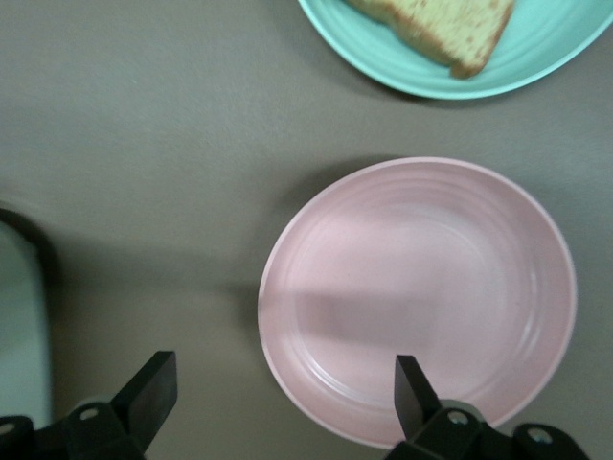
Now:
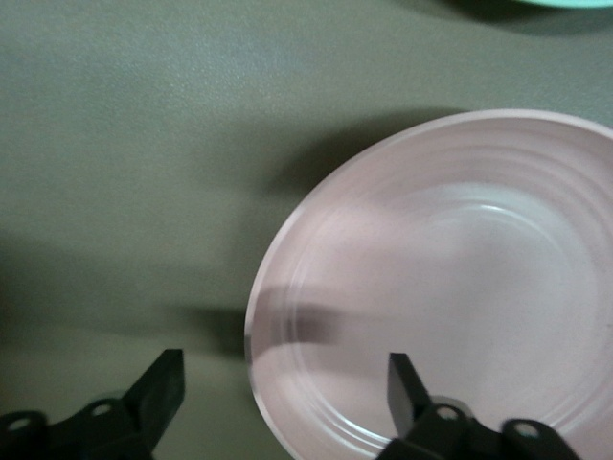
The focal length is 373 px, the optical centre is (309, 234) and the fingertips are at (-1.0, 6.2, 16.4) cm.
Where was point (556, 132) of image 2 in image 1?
[461, 172]
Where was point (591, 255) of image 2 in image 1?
[499, 254]
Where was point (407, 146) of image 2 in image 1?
[365, 178]
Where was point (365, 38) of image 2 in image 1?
[334, 113]
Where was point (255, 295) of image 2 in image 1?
[265, 278]
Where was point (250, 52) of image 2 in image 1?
[260, 123]
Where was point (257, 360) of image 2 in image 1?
[265, 324]
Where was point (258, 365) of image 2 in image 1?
[266, 327]
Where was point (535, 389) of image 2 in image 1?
[470, 354]
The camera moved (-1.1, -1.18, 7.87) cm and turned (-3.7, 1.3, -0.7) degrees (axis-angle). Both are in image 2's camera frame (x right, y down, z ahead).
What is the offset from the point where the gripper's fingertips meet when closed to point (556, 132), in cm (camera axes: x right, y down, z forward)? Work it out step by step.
Same point in image 1: (461, 172)
Lens distortion: small
Without the rotation = (461, 172) rotated by (3.7, -1.3, 0.7) degrees = (454, 149)
Shift in x = 454 - 556 = -102 px
Pixels from centre = 454 - 309 = 145 px
Depth = (focal length · move right - pixels from centre · move ahead) / shift = (373 · (-1.1) - 145 · 7.87) / (-102) = (-410.3 - 1141.15) / (-102) = -1551.45 / (-102) = 15.2 cm
Right of the camera = (x - centre x) · depth / focal length = (556 - 309) · 15.2 / 373 = 10.1 cm
Down from the camera = (y - centre y) · depth / focal length = (132 - 234) · 15.2 / 373 = -4.2 cm
Offset = (right, down, depth) - fingertips = (10.1, -4.2, 15.2) - (-1.0, 6.2, 16.4) = (11.1, -10.4, -1.2) cm
Between the fingers? no
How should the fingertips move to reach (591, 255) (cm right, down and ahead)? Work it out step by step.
Same point in image 1: (499, 254)
Lens distortion: small
Without the rotation = (499, 254) rotated by (3.7, -1.3, 0.7) degrees = (488, 232)
Shift in x = 488 - 591 = -103 px
Pixels from centre = 488 - 309 = 179 px
Depth = (focal length · move right - pixels from centre · move ahead) / shift = (373 · (-1.1) - 179 · 7.87) / (-103) = (-410.3 - 1408.73) / (-103) = -1819.03 / (-103) = 17.7 cm
Right of the camera ≈ 13.6 cm
Down from the camera ≈ 1.0 cm
Offset = (right, down, depth) - fingertips = (13.6, 1.0, 17.7) - (-1.0, 6.2, 16.4) = (14.6, -5.2, 1.3) cm
Between the fingers? no
